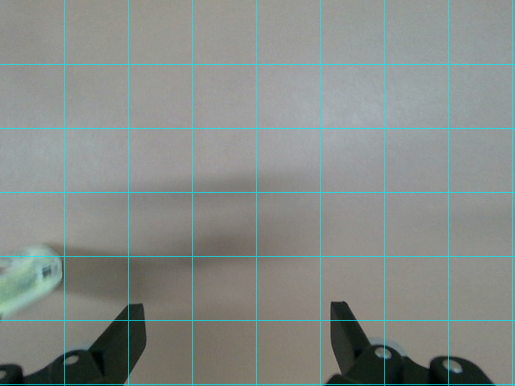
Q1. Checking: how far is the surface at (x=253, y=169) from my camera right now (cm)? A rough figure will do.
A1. 42 cm

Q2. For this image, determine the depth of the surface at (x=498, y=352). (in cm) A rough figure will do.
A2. 42 cm

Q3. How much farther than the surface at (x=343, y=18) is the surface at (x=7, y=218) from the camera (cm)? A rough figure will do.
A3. 8 cm

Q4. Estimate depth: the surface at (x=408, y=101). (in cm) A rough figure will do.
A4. 39 cm

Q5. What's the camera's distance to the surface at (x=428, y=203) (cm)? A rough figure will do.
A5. 40 cm

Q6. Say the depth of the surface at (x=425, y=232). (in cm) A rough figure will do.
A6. 41 cm

